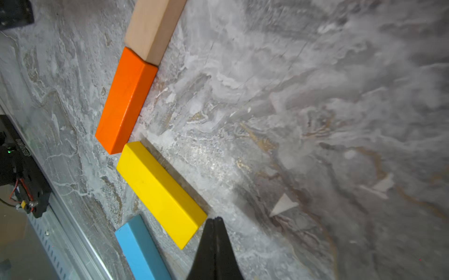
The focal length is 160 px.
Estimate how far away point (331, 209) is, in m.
0.090
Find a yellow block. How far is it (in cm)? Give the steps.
Location: (173, 208)
Endpoints: (122, 151), (194, 233)
Apparent size = √((194 − 122)² + (233 − 151)²) = 109 px
Actual size ≈ 8.9 cm
Distance from the camera = focal length × actual size / apparent size = 160 × 8.9 / 109 = 13.1 cm
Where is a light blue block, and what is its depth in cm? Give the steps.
Location: (147, 265)
Endpoints: (126, 260), (155, 246)
Apparent size = √((155 − 126)² + (260 − 246)²) = 32 px
Actual size ≈ 3.1 cm
Distance from the camera = focal length × actual size / apparent size = 160 × 3.1 / 32 = 15.5 cm
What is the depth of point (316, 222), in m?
0.094
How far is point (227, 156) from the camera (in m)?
0.114
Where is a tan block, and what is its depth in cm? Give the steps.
Location: (155, 18)
Endpoints: (131, 17), (172, 33)
Apparent size = √((172 − 131)² + (33 − 17)²) = 44 px
Actual size ≈ 3.2 cm
Distance from the camera = focal length × actual size / apparent size = 160 × 3.2 / 44 = 11.6 cm
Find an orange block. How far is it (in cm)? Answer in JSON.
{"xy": [134, 76], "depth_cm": 12.4}
